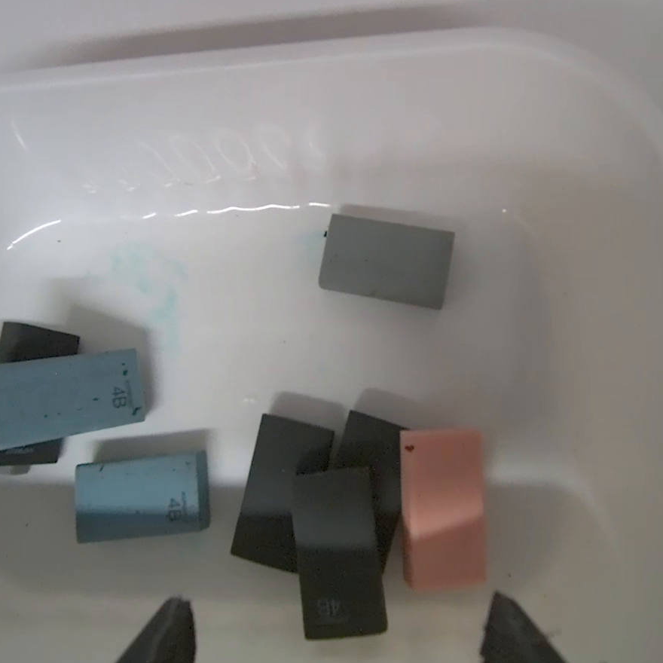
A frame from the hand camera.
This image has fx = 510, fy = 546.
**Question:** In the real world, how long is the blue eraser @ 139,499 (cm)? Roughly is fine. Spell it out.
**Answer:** Five centimetres

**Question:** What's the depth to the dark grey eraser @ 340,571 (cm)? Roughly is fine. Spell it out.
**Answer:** Sixteen centimetres

